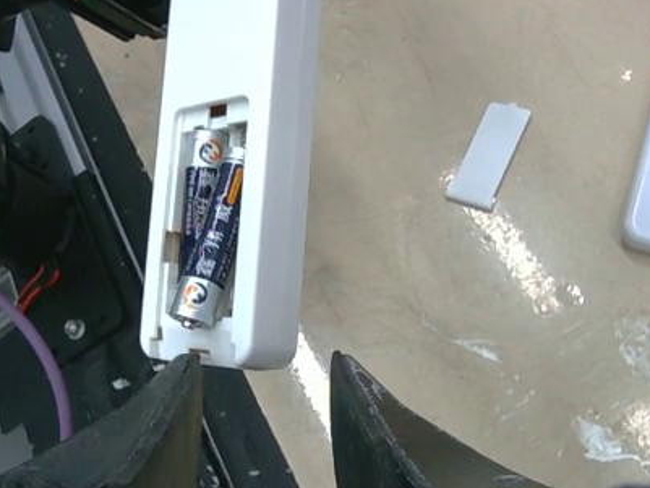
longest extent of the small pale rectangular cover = 6.4 centimetres
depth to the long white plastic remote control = 14.3 centimetres
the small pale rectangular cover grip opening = 2.4 centimetres
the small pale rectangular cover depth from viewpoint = 35.1 centimetres
